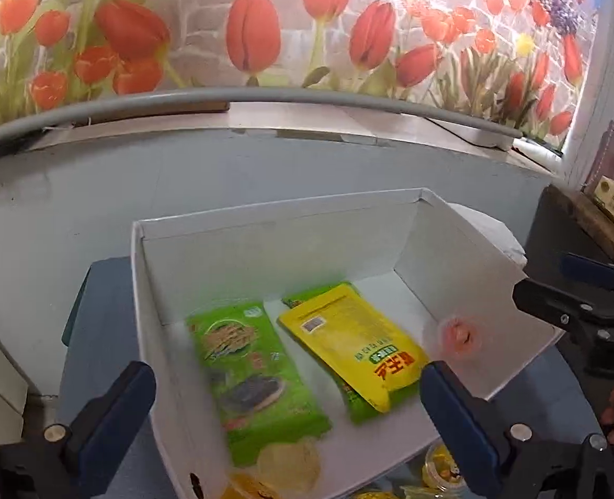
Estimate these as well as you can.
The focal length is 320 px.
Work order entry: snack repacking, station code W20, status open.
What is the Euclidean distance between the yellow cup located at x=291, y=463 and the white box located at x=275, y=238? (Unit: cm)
18.3 cm

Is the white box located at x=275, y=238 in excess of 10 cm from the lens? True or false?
true

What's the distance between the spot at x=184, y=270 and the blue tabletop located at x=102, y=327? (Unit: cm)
11.8 cm

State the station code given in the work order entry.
Station code W20

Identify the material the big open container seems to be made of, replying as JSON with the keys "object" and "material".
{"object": "open container", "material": "cardboard"}

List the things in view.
In view are a white box, green and yellow packets, small jelly cups, a blue surface, dark gripper jaws and a tulip-print covering.

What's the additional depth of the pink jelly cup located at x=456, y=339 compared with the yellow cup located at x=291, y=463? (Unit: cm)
8.6 cm

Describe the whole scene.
An open white box sits on a blue surface near a wall, holding green and yellow snack packets and a few small jelly cups. Dark gripper jaws reach in from the edges of the view. Behind the box, a covering printed with red tulips hangs above a pale ledge.

